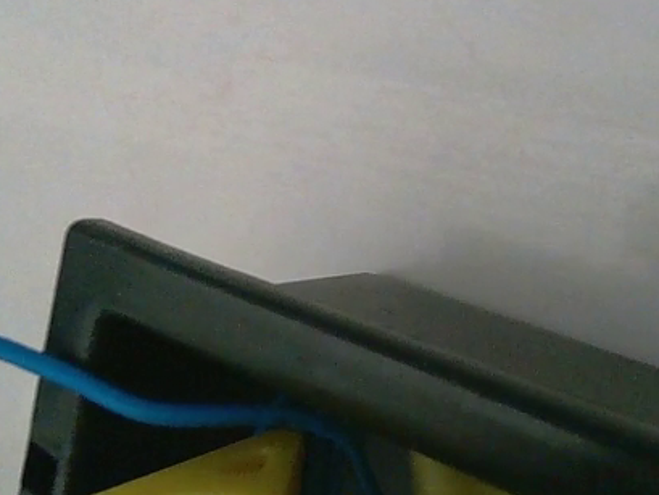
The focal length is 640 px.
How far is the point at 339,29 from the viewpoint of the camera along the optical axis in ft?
0.501

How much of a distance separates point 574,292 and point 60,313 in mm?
96

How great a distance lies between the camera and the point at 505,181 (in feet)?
0.440

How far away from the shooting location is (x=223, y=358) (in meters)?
0.074

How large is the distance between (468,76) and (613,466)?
0.101 m

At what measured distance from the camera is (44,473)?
0.088m

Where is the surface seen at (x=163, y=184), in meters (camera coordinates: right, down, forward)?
(-0.047, -0.018, 0.181)

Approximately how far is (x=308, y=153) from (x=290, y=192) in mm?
11

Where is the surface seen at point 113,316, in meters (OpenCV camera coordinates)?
(-0.028, 0.009, 0.083)

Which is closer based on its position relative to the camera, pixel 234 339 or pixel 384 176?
pixel 234 339

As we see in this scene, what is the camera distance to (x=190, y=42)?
6.92 inches

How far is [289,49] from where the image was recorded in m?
0.160

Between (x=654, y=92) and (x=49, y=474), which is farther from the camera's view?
(x=654, y=92)

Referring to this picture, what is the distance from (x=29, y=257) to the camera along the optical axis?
0.693ft

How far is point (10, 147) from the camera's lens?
0.215m

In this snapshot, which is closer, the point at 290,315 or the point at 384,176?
the point at 290,315

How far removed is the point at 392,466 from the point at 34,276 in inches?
5.34
